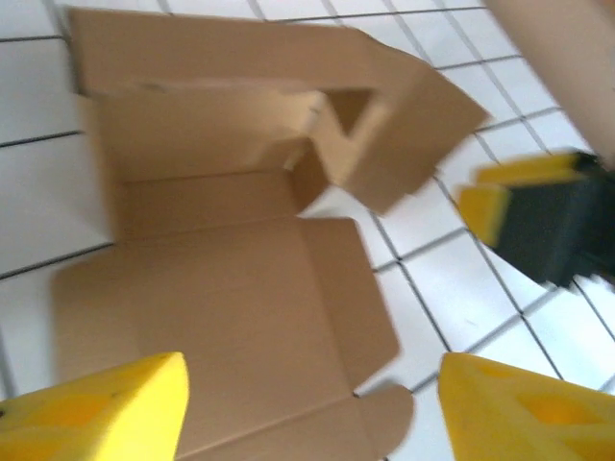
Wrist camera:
<question>Which sits further from the lens, point 196,358 or point 495,110?</question>
<answer>That's point 495,110.</answer>
<question>Need depth of point 472,82 from the camera. Give it in millimeters.</question>
<answer>Maybe 505mm.</answer>
<question>Estimate depth: point 412,308. Give it in millimeters.</question>
<answer>It's about 336mm away.</answer>
<question>Compare the depth of point 317,237 and point 209,42; which is closer to the camera?</question>
<answer>I'd say point 209,42.</answer>
<question>the depth at point 129,116? Give it in millimeters.</question>
<answer>I'd say 232mm.</answer>
